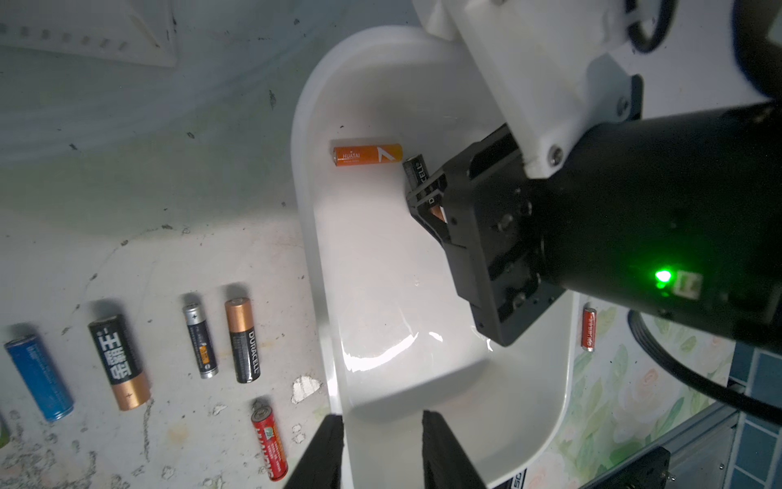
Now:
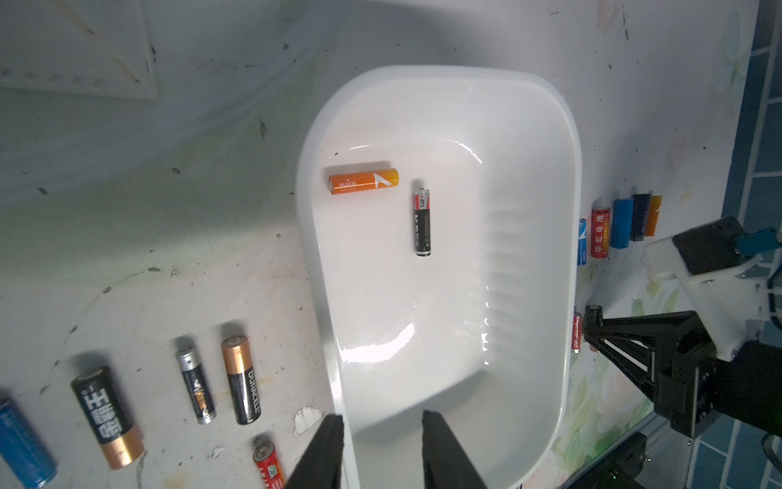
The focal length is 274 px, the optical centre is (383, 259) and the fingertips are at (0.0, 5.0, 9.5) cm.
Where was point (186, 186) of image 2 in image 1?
[199, 151]
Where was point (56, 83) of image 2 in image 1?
[87, 46]
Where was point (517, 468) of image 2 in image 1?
[517, 456]
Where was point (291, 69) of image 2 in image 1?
[301, 43]
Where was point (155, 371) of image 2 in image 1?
[164, 324]
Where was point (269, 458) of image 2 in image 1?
[266, 419]
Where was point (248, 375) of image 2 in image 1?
[249, 336]
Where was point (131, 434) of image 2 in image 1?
[139, 380]
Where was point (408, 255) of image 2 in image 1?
[411, 233]
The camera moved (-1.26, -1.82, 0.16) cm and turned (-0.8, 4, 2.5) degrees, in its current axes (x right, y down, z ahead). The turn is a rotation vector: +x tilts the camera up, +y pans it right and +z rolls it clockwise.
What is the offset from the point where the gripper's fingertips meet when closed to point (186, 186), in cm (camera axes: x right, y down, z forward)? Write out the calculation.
Same point in image 1: (199, 151)
Lens distortion: small
With the camera's turn undone = (199, 151) rotated by (0.8, -4, -2.5) degrees = (164, 150)
Disparity in y = 150 - 186 = -36 px
Pixels from centre = 150 - 259 = -109 px
Depth = (focal length * move down - pixels from centre * move ahead) / disparity = (274 * (-1.82) - (-109) * 0.16) / (-36) = (-498.68 - (-17.44)) / (-36) = -481.24 / (-36) = 13.4 cm
Right of the camera: about -9.6 cm
Down from the camera: about -3.3 cm
Offset = (right, down, depth) - fingertips = (-9.6, -3.3, 13.4) - (0.0, 5.0, 9.5) = (-9.6, -8.3, 3.9) cm
Between the fingers? no
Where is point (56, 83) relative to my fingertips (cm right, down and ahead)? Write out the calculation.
Same point in image 1: (87, 46)
Lens distortion: small, but non-square pixels can throw off triangulation
Depth by eye: about 11.0 cm
Right of the camera: about -13.1 cm
Down from the camera: about -6.7 cm
Offset = (right, down, depth) - fingertips = (-13.1, -6.7, 11.0) - (0.0, 5.0, 9.5) = (-13.1, -11.7, 1.5) cm
Between the fingers? no
